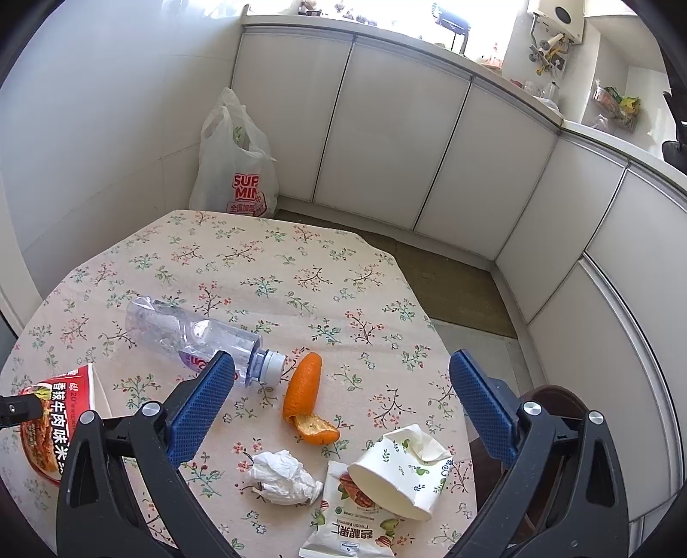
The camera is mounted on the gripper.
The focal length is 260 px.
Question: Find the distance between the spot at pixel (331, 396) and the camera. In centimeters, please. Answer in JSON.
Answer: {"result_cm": 26}

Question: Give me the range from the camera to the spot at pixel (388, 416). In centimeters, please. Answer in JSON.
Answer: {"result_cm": 25}

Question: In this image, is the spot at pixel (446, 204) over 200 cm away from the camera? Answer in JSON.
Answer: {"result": false}

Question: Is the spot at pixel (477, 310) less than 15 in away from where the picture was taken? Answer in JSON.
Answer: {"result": false}

